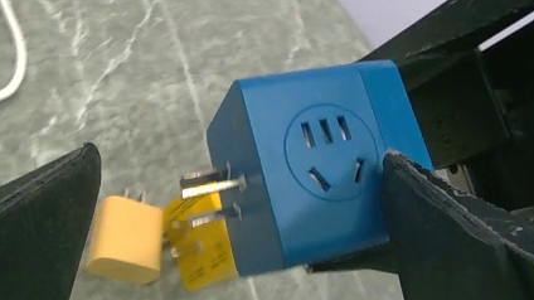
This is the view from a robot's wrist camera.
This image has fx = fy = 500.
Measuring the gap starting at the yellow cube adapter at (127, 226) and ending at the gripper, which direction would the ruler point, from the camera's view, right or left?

Right

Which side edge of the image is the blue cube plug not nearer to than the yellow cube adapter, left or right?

Left

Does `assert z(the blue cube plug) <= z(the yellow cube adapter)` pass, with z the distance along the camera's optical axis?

Yes

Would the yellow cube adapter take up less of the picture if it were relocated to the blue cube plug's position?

No

